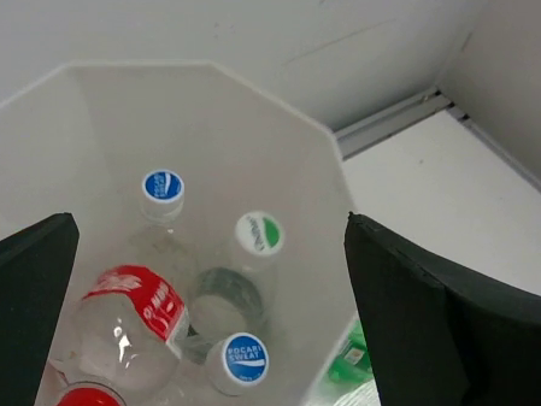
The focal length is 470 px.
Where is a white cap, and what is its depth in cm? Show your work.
Location: (237, 359)
Endpoints: (207, 379), (266, 350)
Size in the image = sqrt((266 - 207)**2 + (379 - 350)**2) = 66 px
Actual size ~ 3.2 cm
Distance = focal length * actual size / size in the image = 470 * 3.2 / 66 = 22.8 cm
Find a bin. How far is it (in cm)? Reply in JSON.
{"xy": [71, 145], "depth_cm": 31.0}
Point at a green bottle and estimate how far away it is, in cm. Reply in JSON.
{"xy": [350, 370], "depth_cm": 42.0}
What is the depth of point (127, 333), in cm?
23.5
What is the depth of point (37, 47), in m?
0.34
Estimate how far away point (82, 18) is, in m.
0.34
